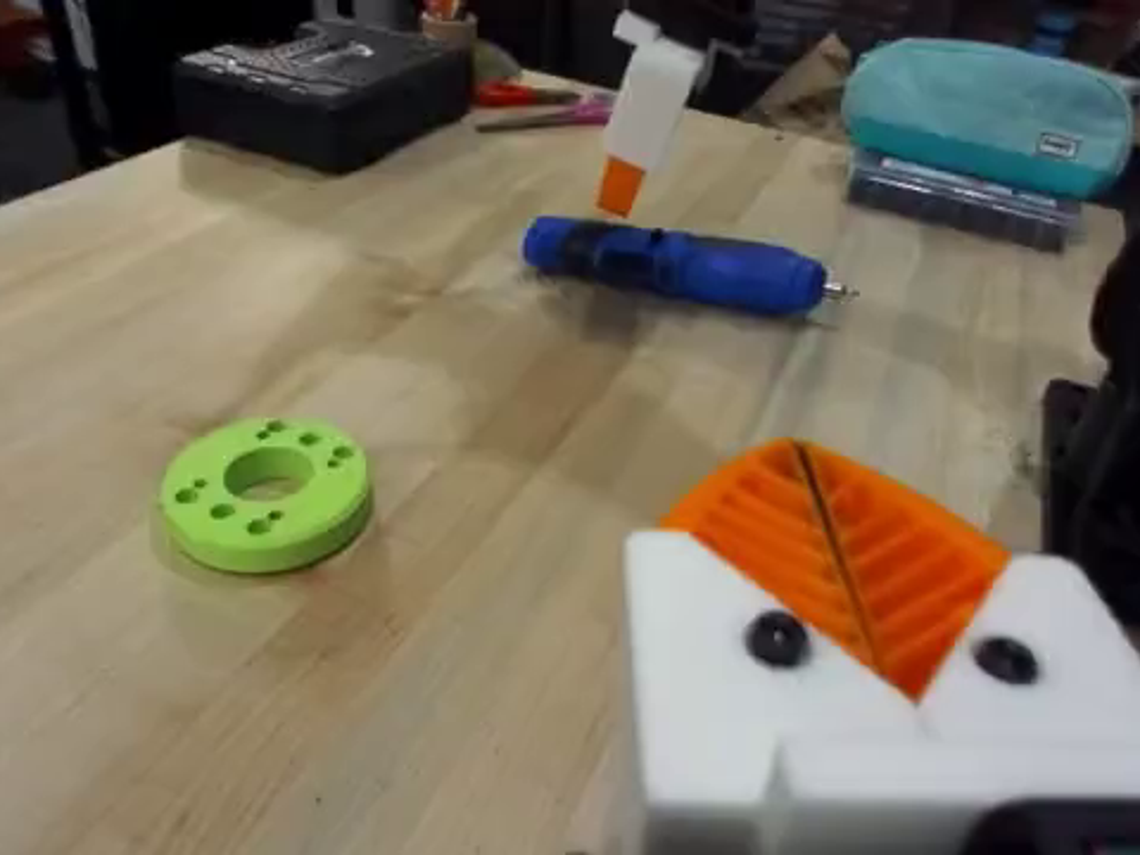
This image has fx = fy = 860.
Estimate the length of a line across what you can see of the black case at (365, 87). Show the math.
Physical size ~ 26.9 cm
Edge pixels: (182, 129), (472, 64)
Size in the image = sqrt((472 - 182)**2 + (129 - 64)**2) = 297 px
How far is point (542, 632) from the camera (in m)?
0.358
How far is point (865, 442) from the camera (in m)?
0.491
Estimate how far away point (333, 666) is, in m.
0.333
